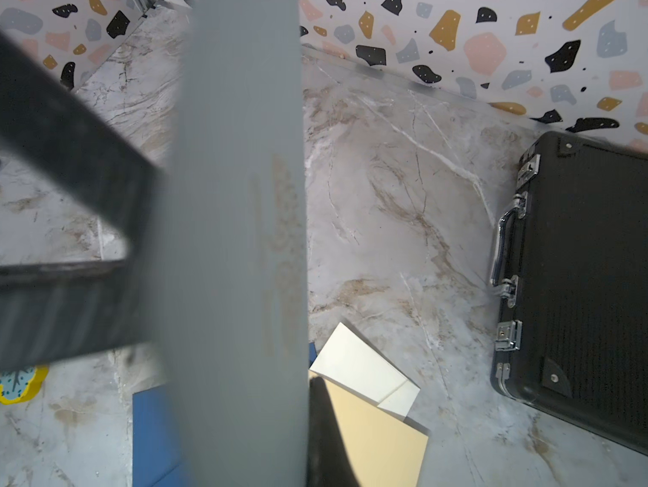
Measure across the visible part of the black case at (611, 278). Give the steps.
Real size ≈ 29.1 cm
Opposite edges: (607, 438), (616, 147)
Size in the image = sqrt((616 - 607)^2 + (438 - 147)^2) = 291 px
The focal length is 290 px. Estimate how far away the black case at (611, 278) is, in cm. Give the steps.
Distance from the camera = focal length * real size / size in the image = 290 * 29.1 / 291 = 29.0 cm
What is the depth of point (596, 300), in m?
0.279
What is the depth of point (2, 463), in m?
0.325
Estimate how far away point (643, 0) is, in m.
0.302
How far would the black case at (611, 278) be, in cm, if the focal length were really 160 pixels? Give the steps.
Distance from the camera = focal length * real size / size in the image = 160 * 29.1 / 291 = 16.0 cm
